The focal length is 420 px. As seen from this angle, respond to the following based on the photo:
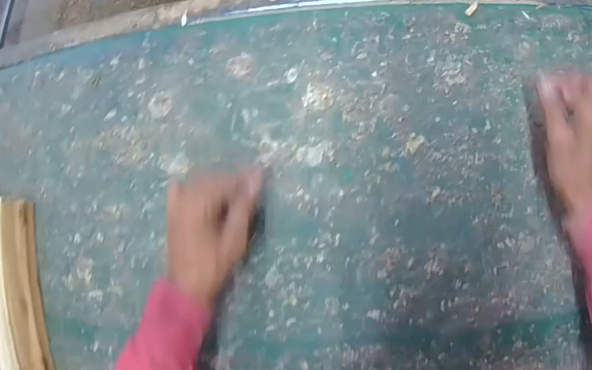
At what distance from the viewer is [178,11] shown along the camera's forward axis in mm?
514

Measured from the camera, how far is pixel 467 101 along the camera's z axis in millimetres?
430

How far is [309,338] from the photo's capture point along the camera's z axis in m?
0.42

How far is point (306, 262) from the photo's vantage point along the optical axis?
1.432 ft

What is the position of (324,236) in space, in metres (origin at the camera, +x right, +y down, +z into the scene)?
(0.029, 0.055, 0.439)

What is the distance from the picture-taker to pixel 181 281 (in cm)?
35.5

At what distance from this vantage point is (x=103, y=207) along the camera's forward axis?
1.591 feet

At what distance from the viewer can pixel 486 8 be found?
0.44 meters

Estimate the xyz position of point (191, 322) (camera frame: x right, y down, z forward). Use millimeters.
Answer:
(-96, 122, 350)

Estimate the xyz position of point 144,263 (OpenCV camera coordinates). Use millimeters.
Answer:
(-182, 93, 465)

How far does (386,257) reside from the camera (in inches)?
16.67

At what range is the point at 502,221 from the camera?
1.328ft

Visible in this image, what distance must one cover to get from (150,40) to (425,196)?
15.78 inches
